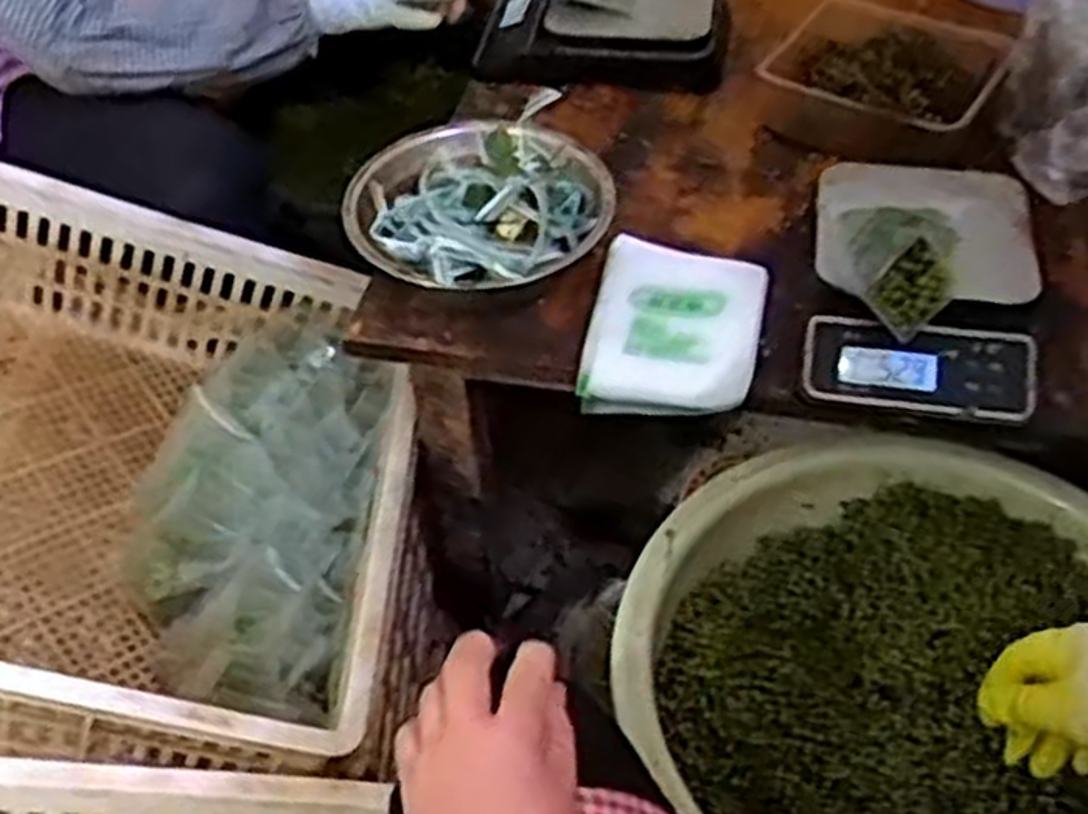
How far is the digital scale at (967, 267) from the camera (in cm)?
79.5
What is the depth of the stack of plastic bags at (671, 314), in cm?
80.9
